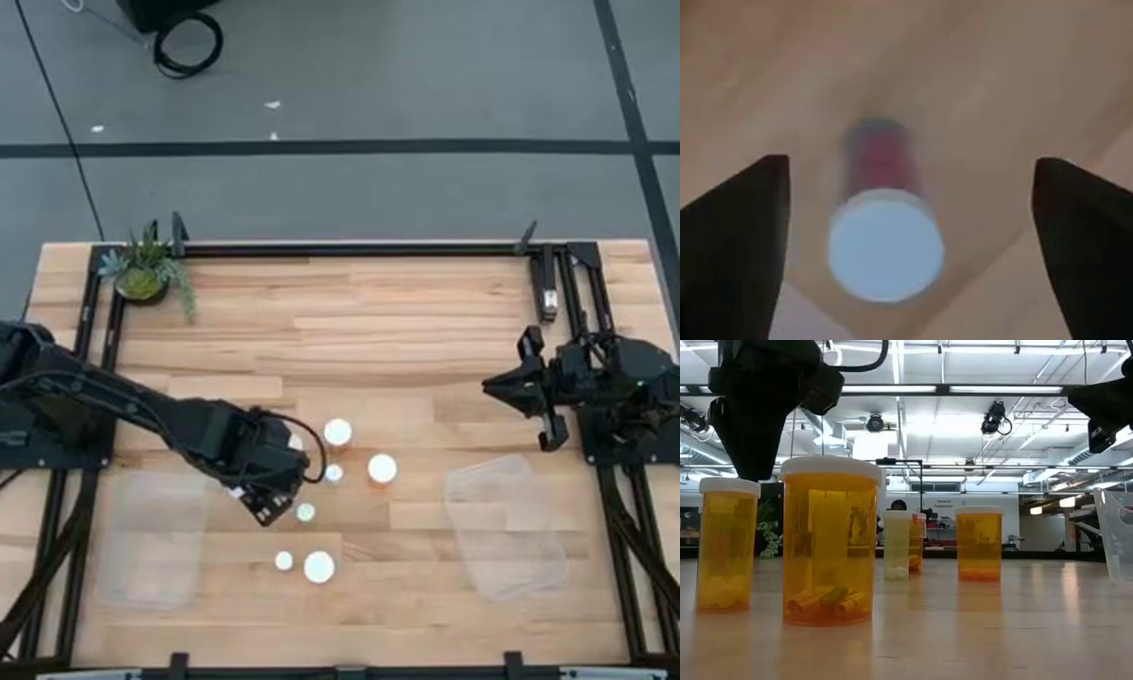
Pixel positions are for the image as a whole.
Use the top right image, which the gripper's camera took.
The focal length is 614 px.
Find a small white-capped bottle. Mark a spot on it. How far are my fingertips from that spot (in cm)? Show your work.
Where the fingertips would meet: at (920, 188), depth ≈ 11.0 cm
Small white-capped bottle: at (884, 231), depth ≈ 13.6 cm
Ahead = object depth - fingertip depth = 13.6 - 11.0 = 2.6 cm
Right of the fingertips ≈ -0.5 cm
Down from the fingertips ≈ 1.4 cm
Total distance = sqrt(ahead^2 + right^2 + down^2) = sqrt(2.6^2 + (-0.5)^2 + 1.4^2) = 3.0 cm
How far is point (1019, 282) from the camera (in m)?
0.209
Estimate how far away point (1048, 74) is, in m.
0.189
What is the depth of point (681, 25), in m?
0.182
